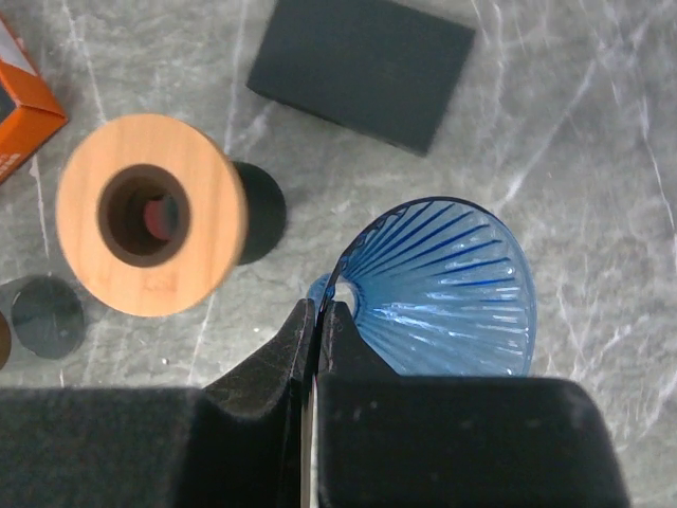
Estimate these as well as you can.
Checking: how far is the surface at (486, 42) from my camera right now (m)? 0.364 meters
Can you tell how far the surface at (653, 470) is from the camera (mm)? 366 millimeters
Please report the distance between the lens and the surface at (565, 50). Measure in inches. 13.9 inches
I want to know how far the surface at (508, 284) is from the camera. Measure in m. 0.188 meters
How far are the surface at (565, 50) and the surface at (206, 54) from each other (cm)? 30.0 centimeters
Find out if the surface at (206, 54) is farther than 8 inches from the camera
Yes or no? yes
